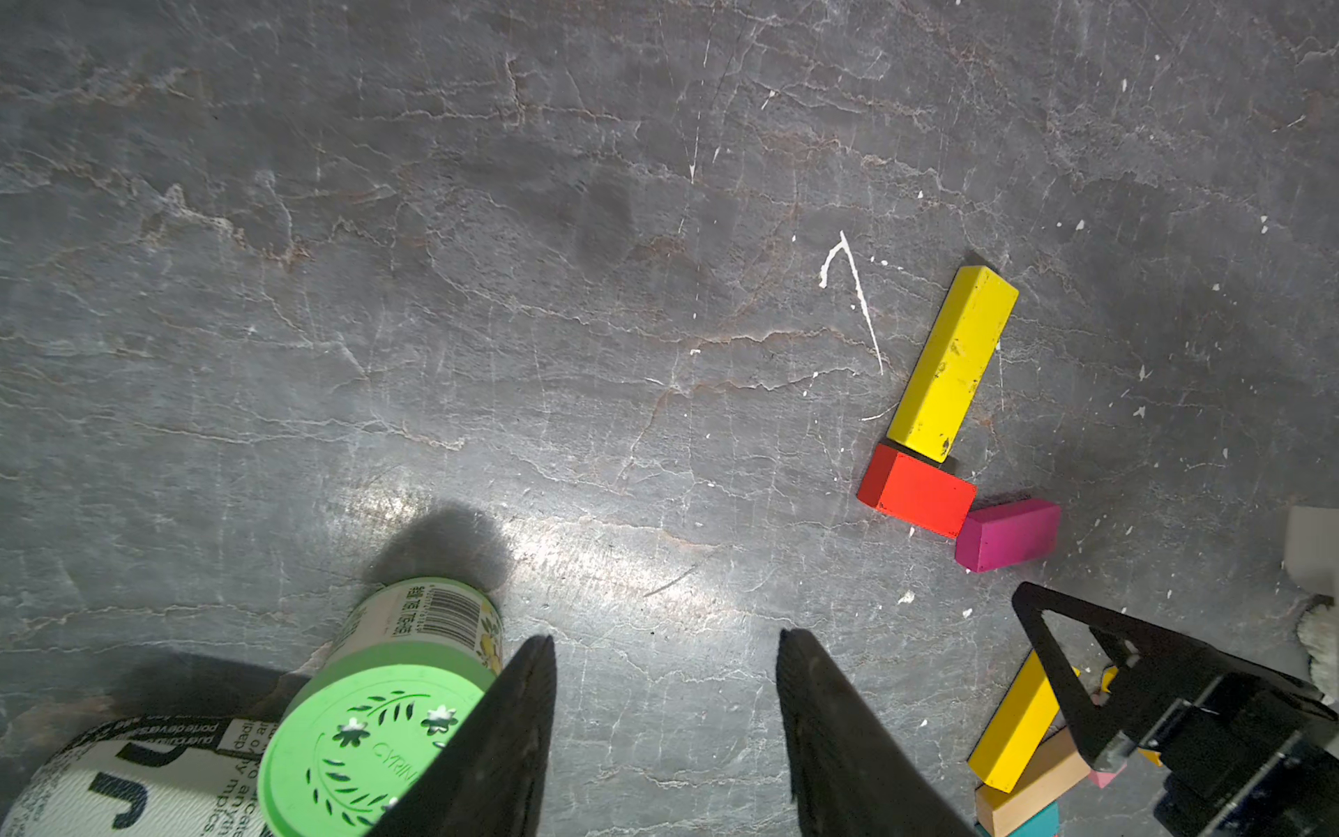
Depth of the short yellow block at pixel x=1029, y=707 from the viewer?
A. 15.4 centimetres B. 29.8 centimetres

B

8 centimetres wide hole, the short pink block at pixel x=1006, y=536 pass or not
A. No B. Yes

B

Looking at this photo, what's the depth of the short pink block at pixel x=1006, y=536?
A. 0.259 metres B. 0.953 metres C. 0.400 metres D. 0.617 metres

A

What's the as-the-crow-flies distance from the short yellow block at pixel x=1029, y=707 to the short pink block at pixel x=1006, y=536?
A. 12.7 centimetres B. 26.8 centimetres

A

